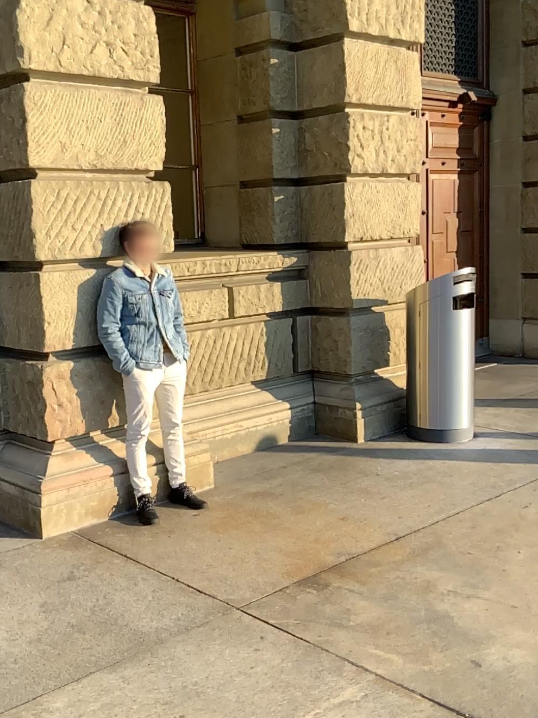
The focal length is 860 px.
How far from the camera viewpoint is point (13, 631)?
3589 millimetres

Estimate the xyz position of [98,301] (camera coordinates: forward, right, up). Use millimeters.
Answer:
(4888, -971, 329)

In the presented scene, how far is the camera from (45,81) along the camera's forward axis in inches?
183

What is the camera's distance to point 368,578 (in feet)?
13.5

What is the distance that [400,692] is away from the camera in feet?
10.2

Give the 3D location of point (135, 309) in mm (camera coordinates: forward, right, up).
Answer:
(4871, -757, 281)

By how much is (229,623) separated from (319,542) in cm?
103

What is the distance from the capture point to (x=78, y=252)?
4.84 m

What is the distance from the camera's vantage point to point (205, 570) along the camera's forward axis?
4.23 metres

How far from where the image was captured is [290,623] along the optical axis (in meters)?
3.64

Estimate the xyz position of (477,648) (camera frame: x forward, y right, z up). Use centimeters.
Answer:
(340, 80, -111)

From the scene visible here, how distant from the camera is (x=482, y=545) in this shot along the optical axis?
4.46m

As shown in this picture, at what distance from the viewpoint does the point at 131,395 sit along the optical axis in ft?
16.1
